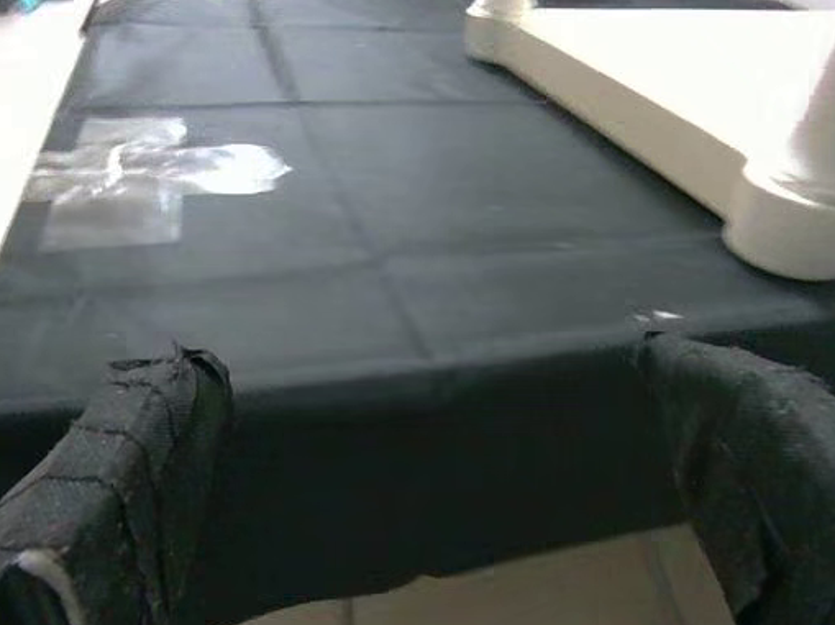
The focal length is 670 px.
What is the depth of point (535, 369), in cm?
21.6
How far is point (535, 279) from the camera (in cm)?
25.7
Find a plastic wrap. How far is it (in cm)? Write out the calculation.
Position in the image: (114, 191)
Opposite edges: (26, 188), (289, 169)
Apparent size = √((289 − 26)² + (188 − 169)²) = 264 px
Physical size ≈ 11.4 cm
Distance from the camera = focal length × physical size / apparent size = 670 × 11.4 / 264 = 28.9 cm
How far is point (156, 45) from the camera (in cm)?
48.2
